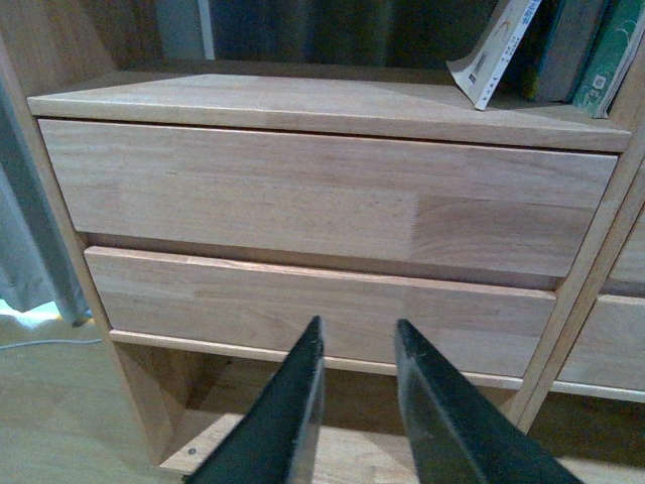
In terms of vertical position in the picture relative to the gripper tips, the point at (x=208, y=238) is further up.
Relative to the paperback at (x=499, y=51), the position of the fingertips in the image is lower.
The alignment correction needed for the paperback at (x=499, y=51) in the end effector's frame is 15.7 cm to the right and 4.1 cm up.
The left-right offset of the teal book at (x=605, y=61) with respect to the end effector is 25.3 cm to the right.
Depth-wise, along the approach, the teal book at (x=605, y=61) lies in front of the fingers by 32.6 cm.
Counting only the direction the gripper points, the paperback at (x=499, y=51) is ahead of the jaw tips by 33.5 cm.
